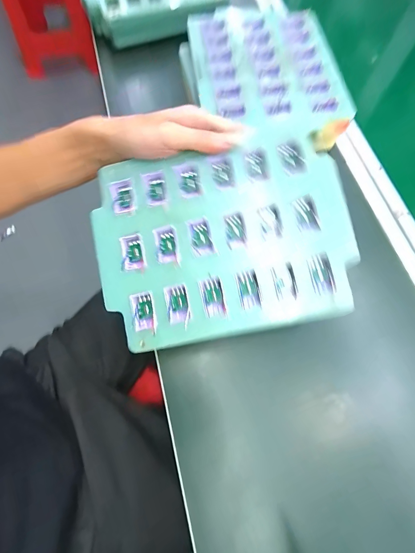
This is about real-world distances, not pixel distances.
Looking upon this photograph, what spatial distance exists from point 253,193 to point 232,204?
0.072 ft

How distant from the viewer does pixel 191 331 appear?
25.6cm

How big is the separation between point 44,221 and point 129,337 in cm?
99.6

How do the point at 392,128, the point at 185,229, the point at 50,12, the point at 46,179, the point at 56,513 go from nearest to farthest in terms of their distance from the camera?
the point at 185,229, the point at 46,179, the point at 56,513, the point at 392,128, the point at 50,12

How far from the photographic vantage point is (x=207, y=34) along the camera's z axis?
381 mm

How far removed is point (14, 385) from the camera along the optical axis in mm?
384

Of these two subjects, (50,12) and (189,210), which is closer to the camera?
(189,210)

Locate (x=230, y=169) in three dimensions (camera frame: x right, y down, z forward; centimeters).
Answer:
(2.2, -10.1, 27.2)

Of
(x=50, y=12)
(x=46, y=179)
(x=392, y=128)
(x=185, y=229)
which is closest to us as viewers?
(x=185, y=229)

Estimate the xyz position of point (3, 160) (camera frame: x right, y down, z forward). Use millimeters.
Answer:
(-201, -115, 284)

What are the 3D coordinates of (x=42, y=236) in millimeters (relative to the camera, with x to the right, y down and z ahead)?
(-604, -146, 1057)

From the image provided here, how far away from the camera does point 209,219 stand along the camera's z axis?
10.56 inches

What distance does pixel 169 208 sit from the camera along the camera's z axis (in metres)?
0.27

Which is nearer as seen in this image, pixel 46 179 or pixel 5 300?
pixel 46 179

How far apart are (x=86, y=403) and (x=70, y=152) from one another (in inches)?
13.87

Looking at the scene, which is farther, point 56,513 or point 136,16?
point 136,16

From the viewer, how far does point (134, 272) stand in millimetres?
265

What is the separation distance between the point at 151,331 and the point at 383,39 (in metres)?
1.35

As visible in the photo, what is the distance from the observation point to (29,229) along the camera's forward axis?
1.09 metres

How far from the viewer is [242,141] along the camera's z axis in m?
0.26

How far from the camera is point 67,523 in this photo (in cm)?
33.3

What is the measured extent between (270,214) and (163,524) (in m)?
0.42

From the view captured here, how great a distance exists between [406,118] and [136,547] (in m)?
1.47
